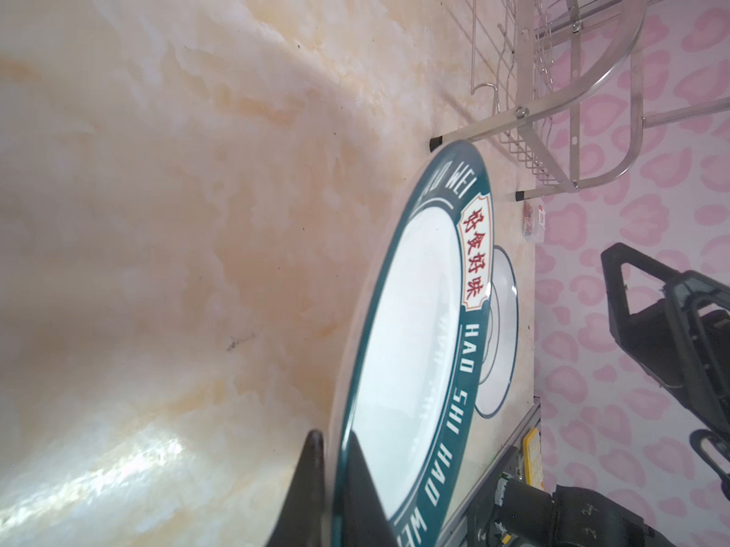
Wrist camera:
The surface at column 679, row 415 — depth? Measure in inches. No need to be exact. 24 inches
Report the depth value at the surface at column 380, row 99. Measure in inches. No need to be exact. 10 inches
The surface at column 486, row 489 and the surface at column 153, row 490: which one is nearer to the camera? the surface at column 153, row 490
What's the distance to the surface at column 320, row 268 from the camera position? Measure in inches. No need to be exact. 8 inches
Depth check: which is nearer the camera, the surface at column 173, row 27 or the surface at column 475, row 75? the surface at column 173, row 27
